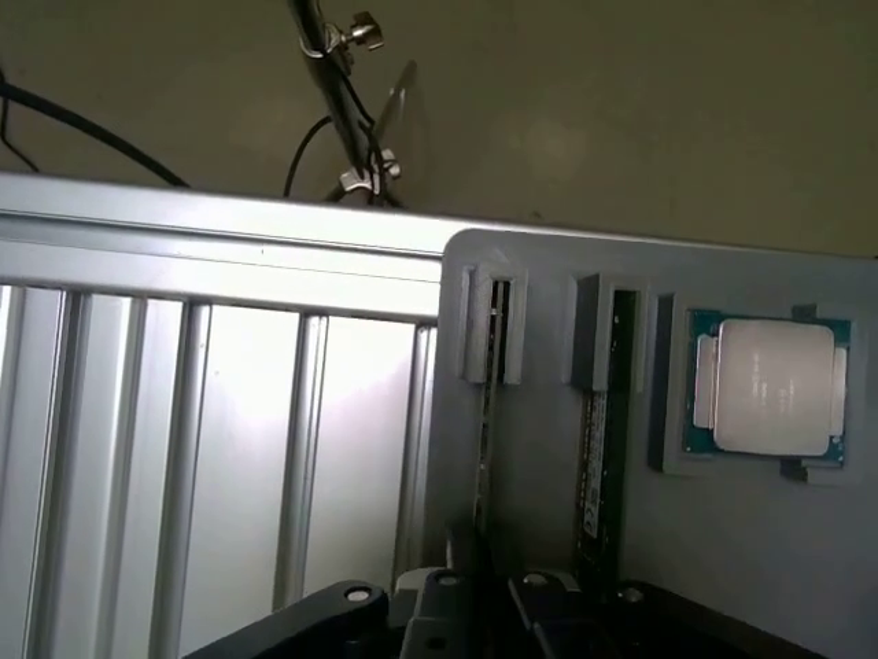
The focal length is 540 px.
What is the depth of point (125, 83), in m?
1.01
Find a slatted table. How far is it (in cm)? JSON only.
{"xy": [233, 411], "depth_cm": 18.3}
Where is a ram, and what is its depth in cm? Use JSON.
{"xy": [484, 411], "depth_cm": 17.3}
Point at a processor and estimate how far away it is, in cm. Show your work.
Location: (777, 385)
Edge pixels: (687, 381), (846, 390)
Size in the image = √((846 − 687)² + (390 − 381)²) = 159 px
True size ≈ 5.2 cm
Distance from the camera = focal length × true size / size in the image = 540 × 5.2 / 159 = 17.7 cm
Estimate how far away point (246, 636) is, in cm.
8.3
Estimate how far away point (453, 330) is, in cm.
17.6
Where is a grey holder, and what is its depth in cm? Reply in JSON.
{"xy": [548, 453], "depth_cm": 17.8}
